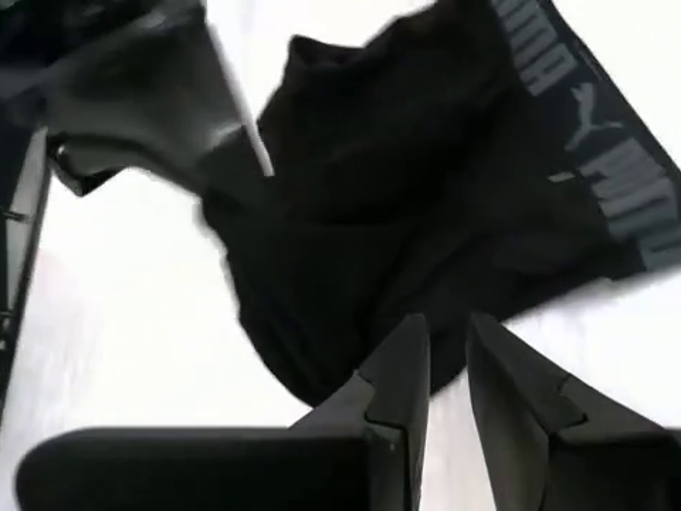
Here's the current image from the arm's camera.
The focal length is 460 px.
the depth at the black garment at column 429, row 243? Reply in plain English.
23.5 cm from the camera.
